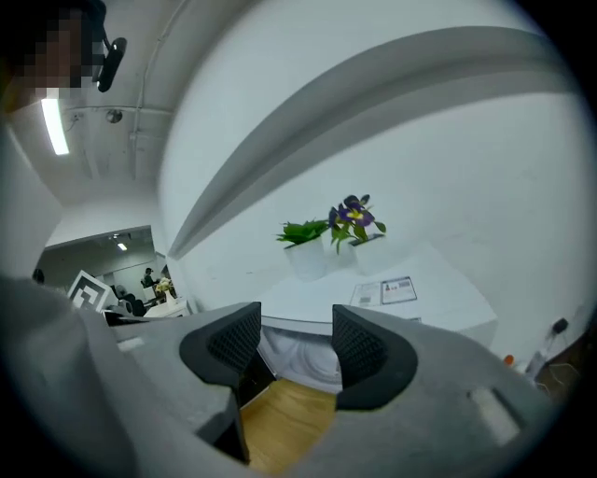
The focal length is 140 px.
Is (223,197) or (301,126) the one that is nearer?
(301,126)

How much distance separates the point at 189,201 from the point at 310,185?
2.667ft

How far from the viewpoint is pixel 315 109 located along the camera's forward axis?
1.169 feet

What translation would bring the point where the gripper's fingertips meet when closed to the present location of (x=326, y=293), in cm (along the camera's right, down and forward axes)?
(6.6, 5.7, 15.2)

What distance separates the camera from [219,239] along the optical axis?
93.3cm

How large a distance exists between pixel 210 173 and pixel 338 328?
0.748 metres

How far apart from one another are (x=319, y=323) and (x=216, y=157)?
0.698m

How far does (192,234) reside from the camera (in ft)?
4.122

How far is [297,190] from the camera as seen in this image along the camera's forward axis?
52.2 centimetres

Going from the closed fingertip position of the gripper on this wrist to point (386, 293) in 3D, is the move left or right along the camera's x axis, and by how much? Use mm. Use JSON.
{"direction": "right", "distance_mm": 141}

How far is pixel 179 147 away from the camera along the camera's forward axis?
2.830ft

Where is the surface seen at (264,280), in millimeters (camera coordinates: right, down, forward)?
(-172, 237, 730)

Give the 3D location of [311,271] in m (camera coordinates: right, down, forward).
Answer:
(0.036, 0.086, 0.344)

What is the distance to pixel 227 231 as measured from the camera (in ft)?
2.804

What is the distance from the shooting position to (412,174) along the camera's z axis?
307 mm

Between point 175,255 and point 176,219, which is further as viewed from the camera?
point 175,255

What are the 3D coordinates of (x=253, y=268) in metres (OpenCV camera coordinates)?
(-0.243, 0.179, 0.765)

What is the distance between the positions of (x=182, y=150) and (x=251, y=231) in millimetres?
922

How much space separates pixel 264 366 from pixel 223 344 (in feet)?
1.237

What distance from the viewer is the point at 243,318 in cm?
7.3

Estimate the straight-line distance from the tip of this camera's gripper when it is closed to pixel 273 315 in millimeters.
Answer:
177

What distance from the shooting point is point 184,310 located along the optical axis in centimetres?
121.8

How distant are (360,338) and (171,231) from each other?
1976 mm

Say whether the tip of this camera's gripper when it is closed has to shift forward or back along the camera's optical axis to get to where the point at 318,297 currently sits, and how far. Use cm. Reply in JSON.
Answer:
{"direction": "forward", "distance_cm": 15.2}

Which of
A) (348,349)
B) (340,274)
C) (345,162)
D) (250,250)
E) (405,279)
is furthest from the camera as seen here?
(250,250)

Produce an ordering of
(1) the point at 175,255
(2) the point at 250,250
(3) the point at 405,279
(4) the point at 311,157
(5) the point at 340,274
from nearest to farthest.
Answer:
(3) the point at 405,279 → (5) the point at 340,274 → (4) the point at 311,157 → (2) the point at 250,250 → (1) the point at 175,255

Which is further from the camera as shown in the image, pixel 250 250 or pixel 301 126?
pixel 250 250
